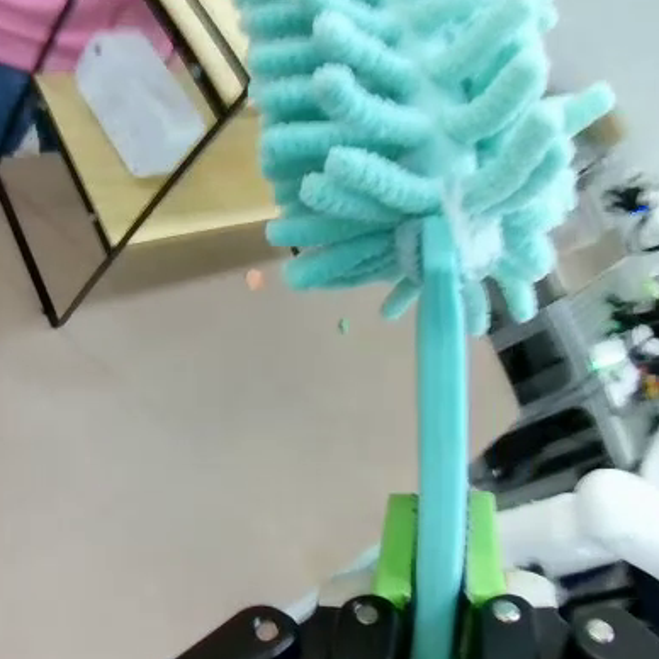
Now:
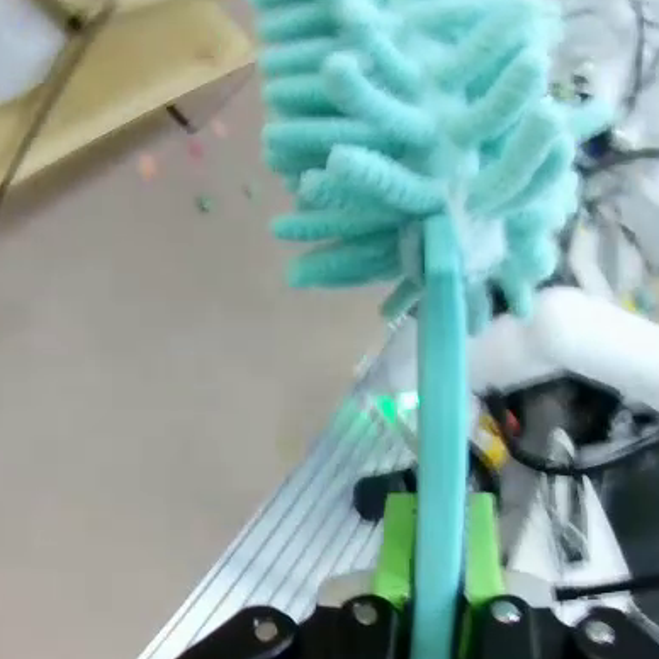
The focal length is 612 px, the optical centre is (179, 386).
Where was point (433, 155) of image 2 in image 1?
moved
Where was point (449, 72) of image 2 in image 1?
moved
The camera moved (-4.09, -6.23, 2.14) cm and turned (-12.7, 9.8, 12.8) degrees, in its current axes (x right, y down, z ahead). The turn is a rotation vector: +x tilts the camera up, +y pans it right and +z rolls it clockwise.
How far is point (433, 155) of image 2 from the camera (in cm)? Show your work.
In image 1: it moved, so can't triangulate
Estimated depth: about 12.2 cm
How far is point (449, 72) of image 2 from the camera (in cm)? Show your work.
In image 1: it moved, so can't triangulate
Estimated depth: about 12.1 cm
